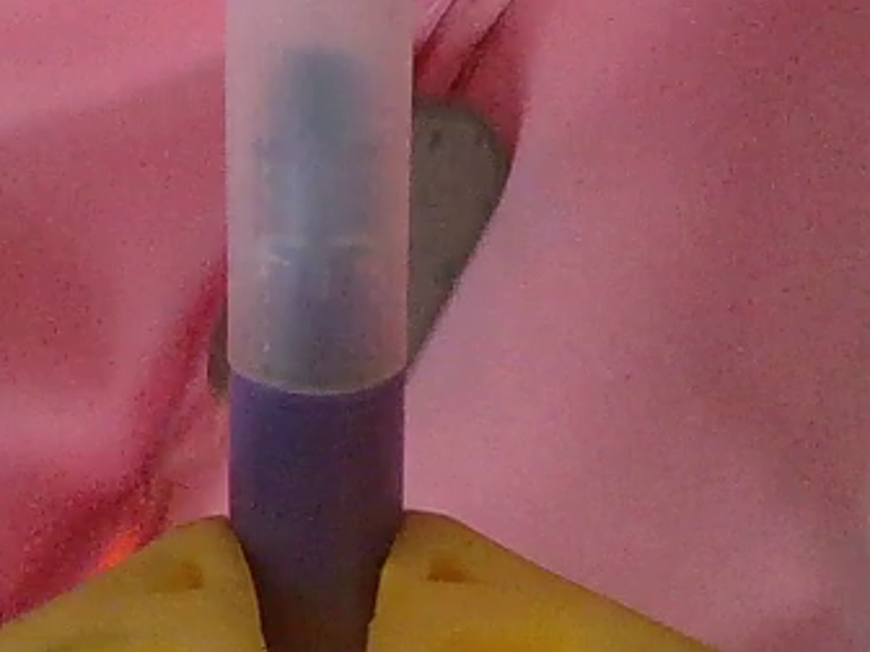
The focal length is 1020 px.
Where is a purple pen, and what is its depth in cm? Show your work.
Location: (319, 81)
Endpoints: (230, 374), (401, 378)
Apparent size = √((401 − 230)² + (378 − 374)²) = 171 px
True size ≈ 1.4 cm
Depth = focal length × true size ÷ apparent size = 1020 × 1.4 ÷ 171 = 8.4 cm
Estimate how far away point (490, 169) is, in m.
0.172
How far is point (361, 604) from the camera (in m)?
0.082
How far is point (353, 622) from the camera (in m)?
0.082
